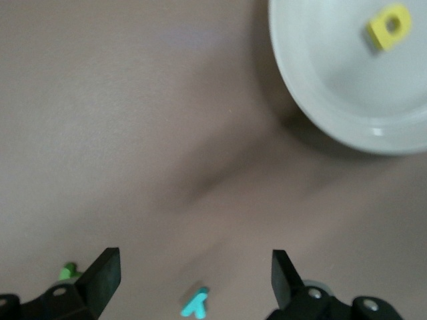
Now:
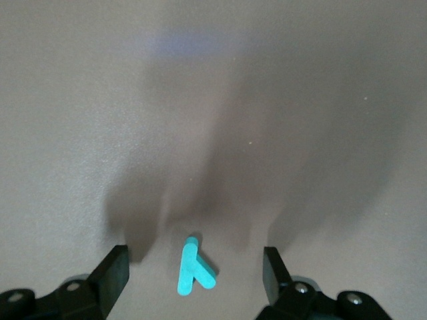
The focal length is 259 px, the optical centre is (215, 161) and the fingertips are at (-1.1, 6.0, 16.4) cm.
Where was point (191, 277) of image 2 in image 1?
[192, 309]
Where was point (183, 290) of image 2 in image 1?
[184, 314]
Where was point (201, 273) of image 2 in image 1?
[200, 309]
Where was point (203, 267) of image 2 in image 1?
[203, 307]
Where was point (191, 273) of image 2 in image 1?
[193, 307]
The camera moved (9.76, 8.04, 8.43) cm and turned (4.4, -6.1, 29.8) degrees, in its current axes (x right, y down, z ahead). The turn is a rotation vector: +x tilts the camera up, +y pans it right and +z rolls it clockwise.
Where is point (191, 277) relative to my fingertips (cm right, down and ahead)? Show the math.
Same point in image 1: (192, 309)
Lens distortion: small
Corrected for the turn = (192, 309) rotated by (-4.4, 6.1, -29.8) degrees = (304, 322)
Disparity in x = 304 − 191 = 113 px
Pixels from centre = 304 − 215 = 89 px
Depth = (focal length × move right − pixels from centre × move ahead) ÷ disparity = (259 × 9.76 − 89 × 8.43) ÷ 113 = (2527.84 − 750.27) ÷ 113 = 1777.57 ÷ 113 = 15.7 cm
Right of the camera = (x − centre x) × depth ÷ focal length = (191 − 215) × 15.7 ÷ 259 = -1.5 cm
Down from the camera = (y − centre y) × depth ÷ focal length = (277 − 161) × 15.7 ÷ 259 = 7.0 cm
Offset = (right, down, depth) − fingertips = (-1.5, 7.0, 15.7) − (-1.1, 6.0, 16.4) = (-0.4, 1.0, -0.7) cm
Between the fingers? maybe
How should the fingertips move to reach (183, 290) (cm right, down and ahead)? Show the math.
Same point in image 1: (184, 314)
Lens distortion: small
Corrected for the turn = (184, 314) rotated by (-4.4, 6.1, -29.8) degrees = (300, 331)
Disparity in x = 300 − 183 = 117 px
Pixels from centre = 300 − 215 = 85 px
Depth = (focal length × move right − pixels from centre × move ahead) ÷ disparity = (259 × 9.76 − 85 × 8.43) ÷ 117 = (2527.84 − 716.55) ÷ 117 = 1811.29 ÷ 117 = 15.5 cm
Right of the camera = (x − centre x) × depth ÷ focal length = (183 − 215) × 15.5 ÷ 259 = -1.9 cm
Down from the camera = (y − centre y) × depth ÷ focal length = (290 − 161) × 15.5 ÷ 259 = 7.7 cm
Offset = (right, down, depth) − fingertips = (-1.9, 7.7, 15.5) − (-1.1, 6.0, 16.4) = (-0.8, 1.7, -0.9) cm
Between the fingers? maybe
